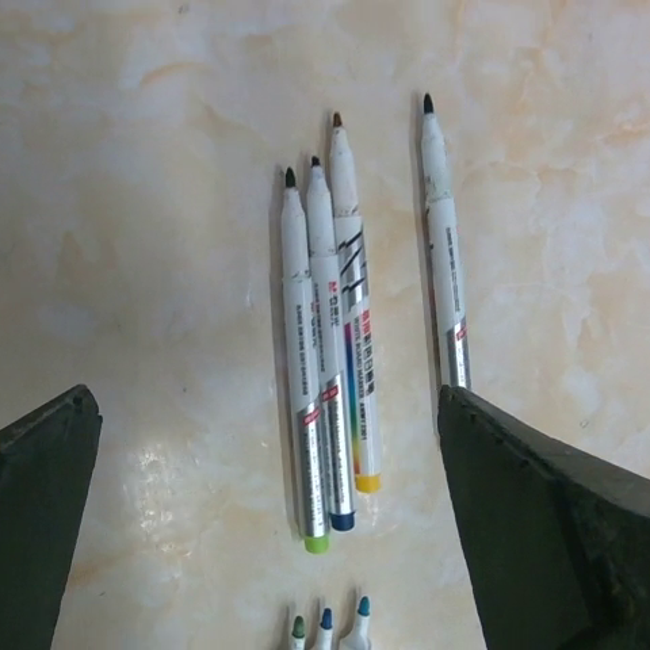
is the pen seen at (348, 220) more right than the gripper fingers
yes

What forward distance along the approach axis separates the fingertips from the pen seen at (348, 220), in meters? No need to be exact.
about 0.07 m

